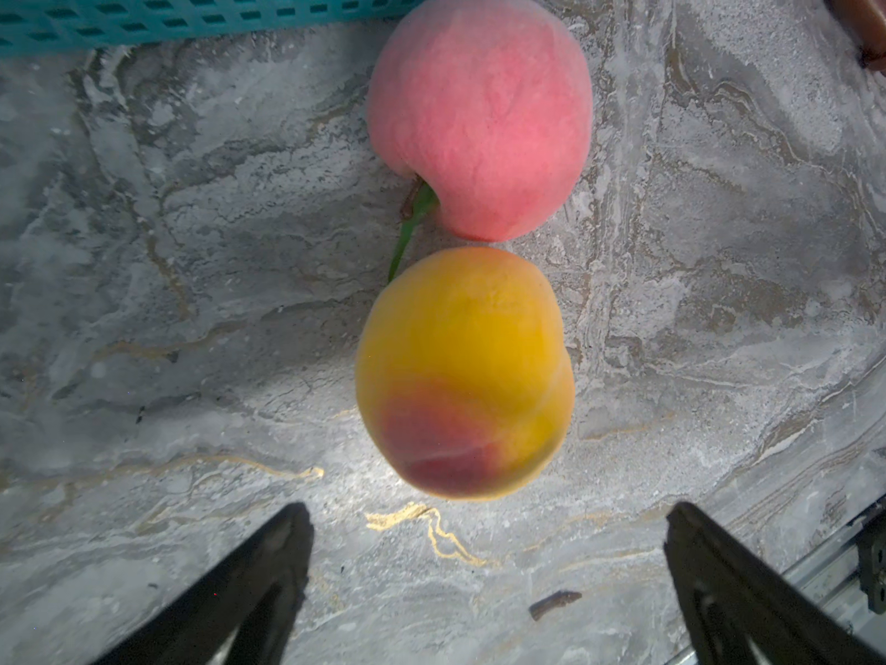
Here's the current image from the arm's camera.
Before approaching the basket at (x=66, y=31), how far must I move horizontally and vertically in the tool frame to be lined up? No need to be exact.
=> left: 12 centimetres, up: 11 centimetres
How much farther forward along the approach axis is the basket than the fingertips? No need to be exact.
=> roughly 7 centimetres
